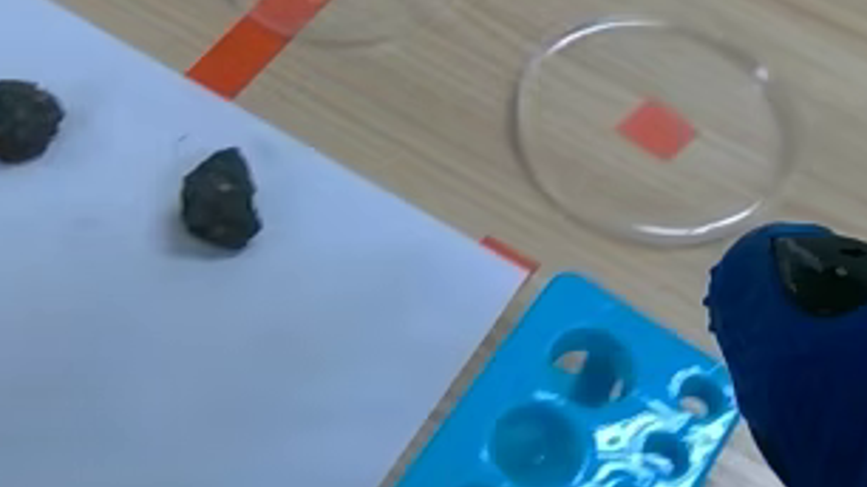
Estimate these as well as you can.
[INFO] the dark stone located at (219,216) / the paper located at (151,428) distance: 0.064 meters
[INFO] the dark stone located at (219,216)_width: 0.021 meters
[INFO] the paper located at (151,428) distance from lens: 0.306 meters
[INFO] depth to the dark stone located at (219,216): 0.327 meters
